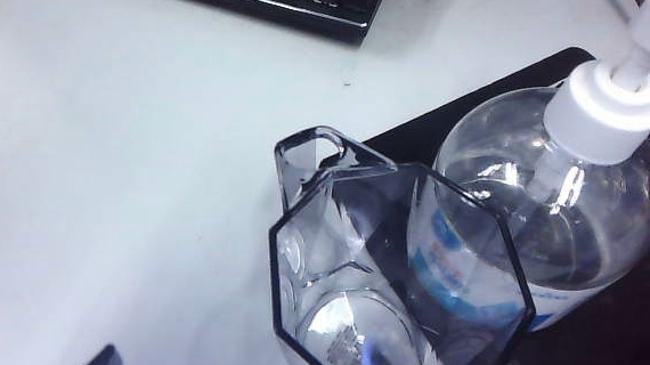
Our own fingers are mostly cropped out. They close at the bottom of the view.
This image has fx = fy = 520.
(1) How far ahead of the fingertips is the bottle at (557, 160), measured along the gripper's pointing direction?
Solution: 9.3 centimetres.
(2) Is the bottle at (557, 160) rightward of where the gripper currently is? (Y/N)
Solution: Y.
